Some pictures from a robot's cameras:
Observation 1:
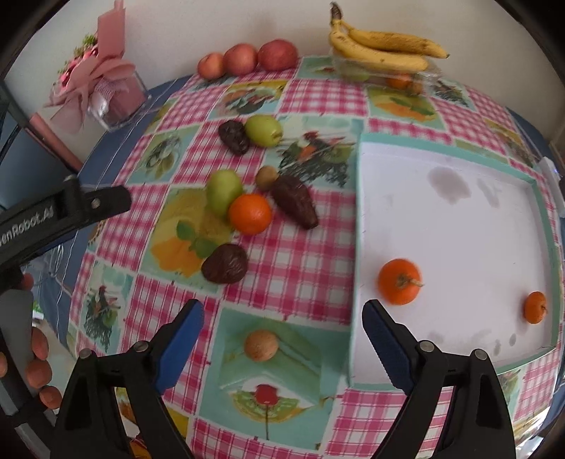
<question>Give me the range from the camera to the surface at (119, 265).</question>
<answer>22.4 cm</answer>
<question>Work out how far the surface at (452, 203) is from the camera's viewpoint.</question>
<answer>17.1 cm</answer>
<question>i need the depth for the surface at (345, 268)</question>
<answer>17.6 cm</answer>
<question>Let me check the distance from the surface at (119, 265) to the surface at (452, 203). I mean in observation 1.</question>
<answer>39.9 cm</answer>
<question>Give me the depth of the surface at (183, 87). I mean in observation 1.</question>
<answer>38.2 cm</answer>
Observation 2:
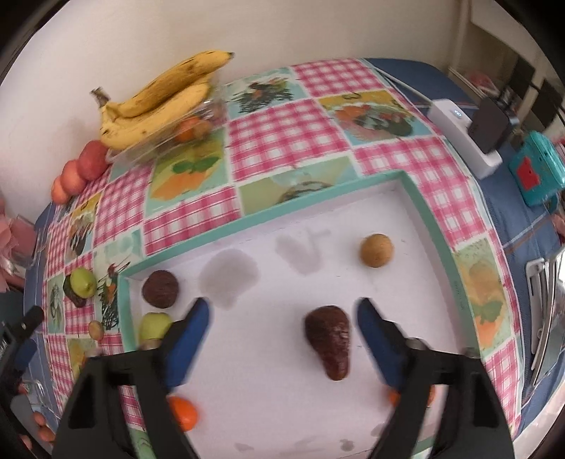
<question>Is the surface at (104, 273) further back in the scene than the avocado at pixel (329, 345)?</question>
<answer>Yes</answer>
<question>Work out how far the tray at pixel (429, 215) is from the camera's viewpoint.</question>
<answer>13.9 cm</answer>
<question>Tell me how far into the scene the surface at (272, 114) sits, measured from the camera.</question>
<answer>24.2 cm</answer>
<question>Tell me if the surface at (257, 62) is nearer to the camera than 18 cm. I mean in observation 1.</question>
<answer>No</answer>
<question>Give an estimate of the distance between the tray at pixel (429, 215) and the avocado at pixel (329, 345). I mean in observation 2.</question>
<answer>12.1 cm</answer>
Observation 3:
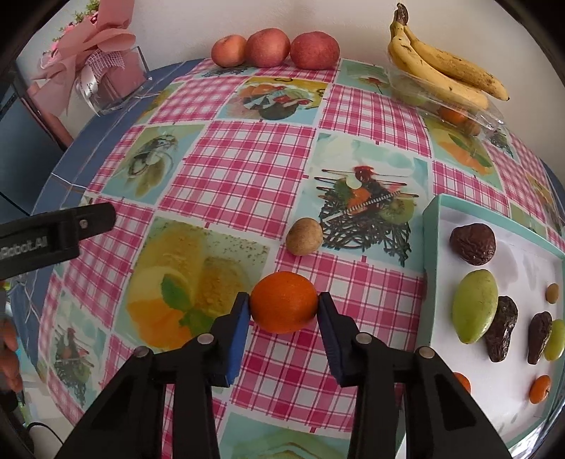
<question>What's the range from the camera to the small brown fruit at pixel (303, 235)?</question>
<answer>13.6 cm</answer>
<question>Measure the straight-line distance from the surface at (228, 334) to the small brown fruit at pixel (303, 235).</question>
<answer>7.7 cm</answer>
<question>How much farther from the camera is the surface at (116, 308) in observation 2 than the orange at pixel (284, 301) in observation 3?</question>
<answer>8.8 cm</answer>
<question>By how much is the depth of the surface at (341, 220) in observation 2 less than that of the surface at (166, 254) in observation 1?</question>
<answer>3.7 cm</answer>
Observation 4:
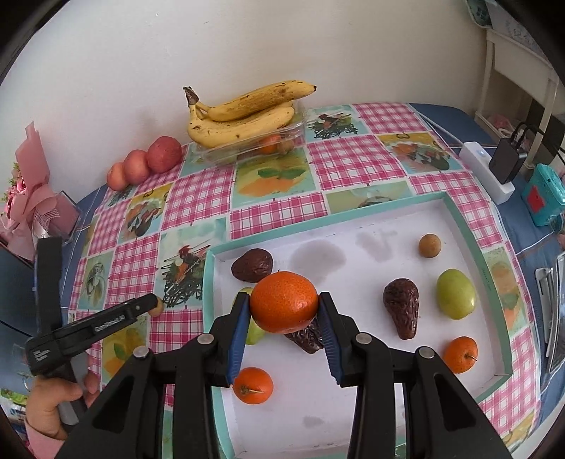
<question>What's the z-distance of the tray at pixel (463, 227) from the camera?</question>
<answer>17.7 cm</answer>
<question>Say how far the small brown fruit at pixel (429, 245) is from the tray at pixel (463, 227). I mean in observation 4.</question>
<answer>5.6 cm</answer>
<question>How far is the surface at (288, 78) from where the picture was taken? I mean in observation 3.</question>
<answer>24.0 cm</answer>
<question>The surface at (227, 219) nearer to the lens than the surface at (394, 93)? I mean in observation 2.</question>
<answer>Yes</answer>
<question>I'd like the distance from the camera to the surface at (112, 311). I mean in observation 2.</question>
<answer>19.4 cm</answer>
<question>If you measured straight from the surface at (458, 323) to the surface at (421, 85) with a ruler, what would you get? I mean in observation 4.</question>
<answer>47.9 cm</answer>
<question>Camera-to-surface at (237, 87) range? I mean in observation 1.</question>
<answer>31.2 cm</answer>
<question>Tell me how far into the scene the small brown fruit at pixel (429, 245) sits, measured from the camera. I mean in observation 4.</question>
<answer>18.0 cm</answer>
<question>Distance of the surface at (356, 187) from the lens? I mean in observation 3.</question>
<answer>16.7 cm</answer>
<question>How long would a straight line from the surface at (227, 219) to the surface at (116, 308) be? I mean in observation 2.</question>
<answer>17.7 cm</answer>
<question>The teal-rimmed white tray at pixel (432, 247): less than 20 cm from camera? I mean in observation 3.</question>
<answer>Yes</answer>
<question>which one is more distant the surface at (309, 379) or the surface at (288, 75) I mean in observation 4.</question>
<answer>The surface at (288, 75)</answer>
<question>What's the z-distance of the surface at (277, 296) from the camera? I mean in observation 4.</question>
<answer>10.6 cm</answer>
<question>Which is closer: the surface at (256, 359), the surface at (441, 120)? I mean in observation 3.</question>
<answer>The surface at (256, 359)</answer>
